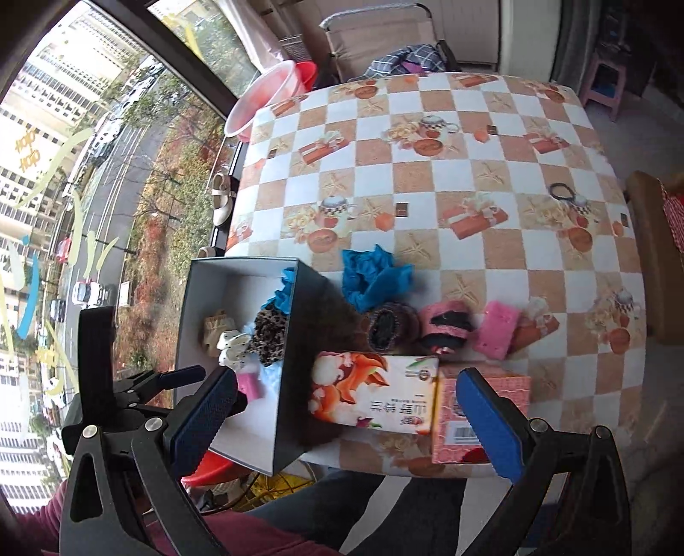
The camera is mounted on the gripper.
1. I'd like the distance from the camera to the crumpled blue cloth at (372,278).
Looks like 32.9 cm.
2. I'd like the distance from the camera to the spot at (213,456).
Looks like 52.2 cm.
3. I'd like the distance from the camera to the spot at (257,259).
Looks like 33.6 cm.
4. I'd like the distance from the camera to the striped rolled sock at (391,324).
Looks like 28.9 cm.
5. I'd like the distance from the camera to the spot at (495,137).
Looks like 34.9 cm.
